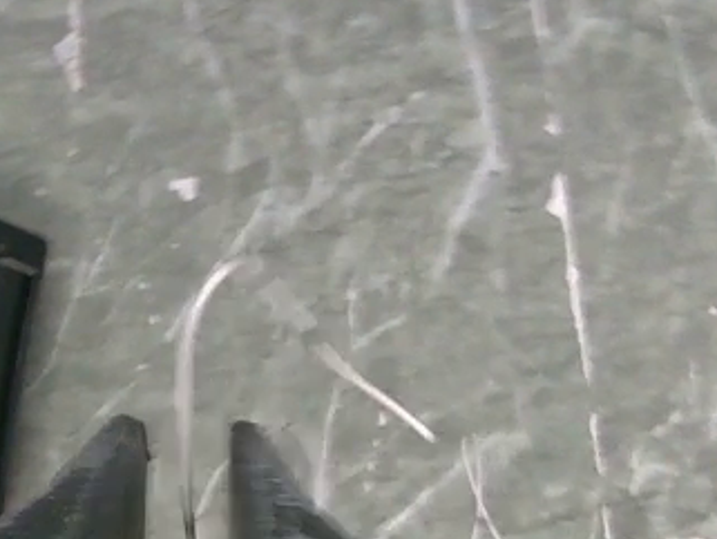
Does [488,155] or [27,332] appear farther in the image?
[488,155]

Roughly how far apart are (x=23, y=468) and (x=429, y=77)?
260 mm

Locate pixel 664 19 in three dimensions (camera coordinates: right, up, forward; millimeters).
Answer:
(150, 124, 513)

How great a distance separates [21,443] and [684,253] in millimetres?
324

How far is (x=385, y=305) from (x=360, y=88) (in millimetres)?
103

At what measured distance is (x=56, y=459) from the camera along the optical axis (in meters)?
0.394

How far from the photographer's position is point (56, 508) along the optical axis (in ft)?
0.325

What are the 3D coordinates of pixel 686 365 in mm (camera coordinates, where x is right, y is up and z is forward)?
(153, -46, 479)

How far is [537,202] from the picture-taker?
47.6cm

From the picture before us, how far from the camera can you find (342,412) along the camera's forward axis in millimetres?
431

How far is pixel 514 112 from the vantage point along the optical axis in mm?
481

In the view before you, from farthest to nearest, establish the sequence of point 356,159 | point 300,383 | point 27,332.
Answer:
point 356,159
point 300,383
point 27,332

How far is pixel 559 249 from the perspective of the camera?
474mm

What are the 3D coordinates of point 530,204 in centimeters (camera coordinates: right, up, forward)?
(7.9, 3.0, 47.4)

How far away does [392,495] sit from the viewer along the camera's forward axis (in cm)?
42.9

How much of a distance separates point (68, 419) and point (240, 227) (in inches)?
4.51

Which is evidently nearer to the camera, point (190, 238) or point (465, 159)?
point (190, 238)

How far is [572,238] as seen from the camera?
477mm

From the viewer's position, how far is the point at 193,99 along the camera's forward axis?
1.445 feet

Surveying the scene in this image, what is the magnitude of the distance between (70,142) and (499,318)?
0.212 metres

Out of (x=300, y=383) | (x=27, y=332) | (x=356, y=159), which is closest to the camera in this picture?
(x=27, y=332)

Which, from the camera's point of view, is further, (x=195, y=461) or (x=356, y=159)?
(x=356, y=159)
